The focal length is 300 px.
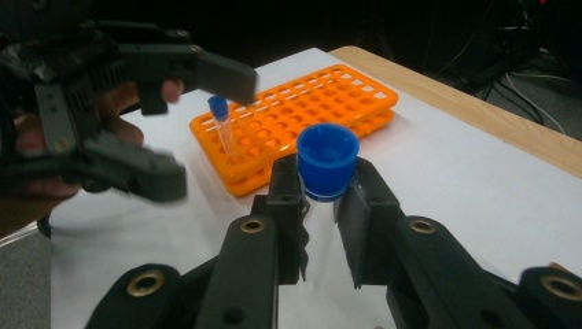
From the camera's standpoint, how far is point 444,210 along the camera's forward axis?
299 millimetres

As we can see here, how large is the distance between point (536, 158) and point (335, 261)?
26.6 cm

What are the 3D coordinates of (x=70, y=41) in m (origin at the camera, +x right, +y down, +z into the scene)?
(-0.122, -0.068, 0.164)

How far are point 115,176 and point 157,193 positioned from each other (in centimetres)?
1.8

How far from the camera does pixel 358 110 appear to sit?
0.357m

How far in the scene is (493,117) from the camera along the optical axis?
43.2 cm

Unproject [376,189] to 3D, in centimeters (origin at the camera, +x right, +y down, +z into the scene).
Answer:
(2.1, 0.6, 7.3)

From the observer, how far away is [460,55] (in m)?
1.397

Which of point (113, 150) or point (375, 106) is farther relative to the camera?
point (375, 106)

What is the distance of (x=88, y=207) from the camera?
13.63 inches

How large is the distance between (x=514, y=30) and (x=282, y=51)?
1.161m

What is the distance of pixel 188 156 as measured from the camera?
15.62 inches

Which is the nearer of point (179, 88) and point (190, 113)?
point (179, 88)

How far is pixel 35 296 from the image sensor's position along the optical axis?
101.9cm

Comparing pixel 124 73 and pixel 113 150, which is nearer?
pixel 113 150

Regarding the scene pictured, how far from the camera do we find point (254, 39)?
115.5cm

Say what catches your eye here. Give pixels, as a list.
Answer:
- blue cap [327, 161]

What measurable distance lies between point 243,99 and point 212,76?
2.4cm
